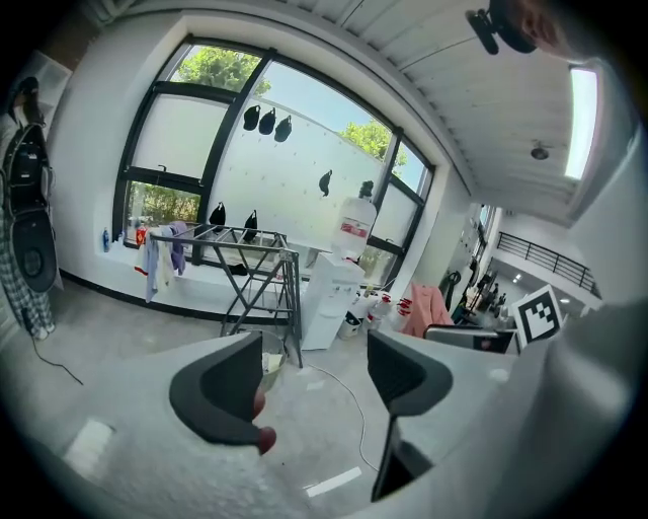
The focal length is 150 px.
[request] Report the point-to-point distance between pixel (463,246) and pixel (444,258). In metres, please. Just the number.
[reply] 0.41
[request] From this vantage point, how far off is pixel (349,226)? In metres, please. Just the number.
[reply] 1.04
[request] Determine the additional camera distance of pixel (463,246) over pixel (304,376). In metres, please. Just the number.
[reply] 0.76
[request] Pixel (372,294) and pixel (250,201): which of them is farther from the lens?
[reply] pixel (372,294)
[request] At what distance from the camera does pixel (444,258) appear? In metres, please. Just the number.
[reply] 1.74
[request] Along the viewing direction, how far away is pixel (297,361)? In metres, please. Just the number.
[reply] 1.09
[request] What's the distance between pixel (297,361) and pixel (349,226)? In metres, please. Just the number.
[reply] 1.12
